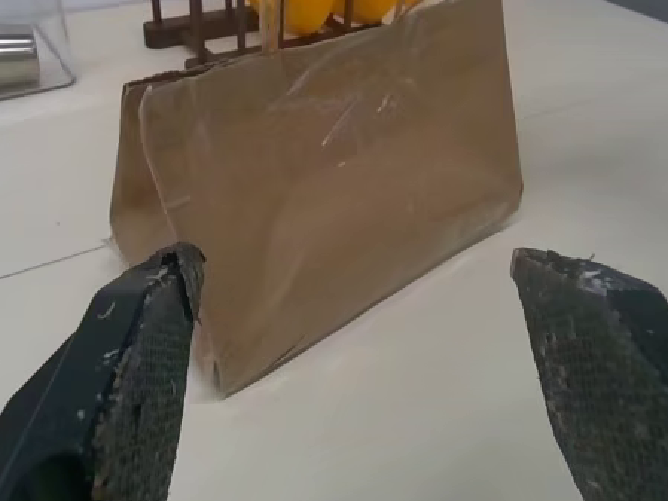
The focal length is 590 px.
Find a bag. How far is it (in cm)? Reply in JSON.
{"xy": [328, 168], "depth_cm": 26.0}
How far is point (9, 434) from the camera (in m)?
0.061
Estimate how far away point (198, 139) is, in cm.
21.9
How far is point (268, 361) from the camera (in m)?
0.260
